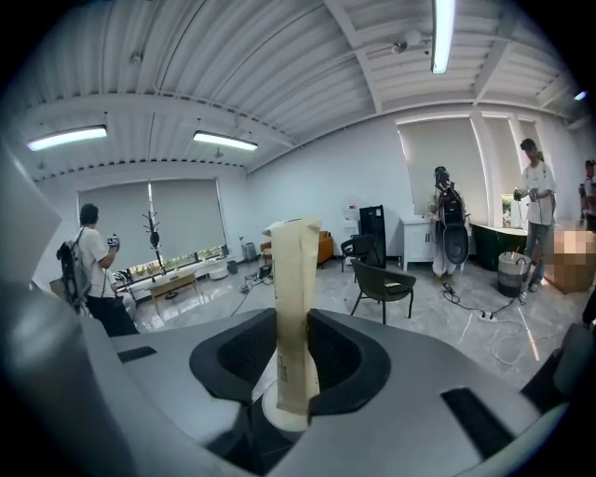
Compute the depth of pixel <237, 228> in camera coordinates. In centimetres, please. Looks like 386.9 cm.
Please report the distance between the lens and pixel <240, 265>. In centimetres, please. It's roughly 373.1 cm from the lens.
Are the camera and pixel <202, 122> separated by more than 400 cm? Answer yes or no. no
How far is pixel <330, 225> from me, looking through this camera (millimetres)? About 2943 mm from the camera.
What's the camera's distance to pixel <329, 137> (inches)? Roughly 98.5 in from the viewpoint.
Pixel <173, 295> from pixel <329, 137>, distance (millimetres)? 4545 mm
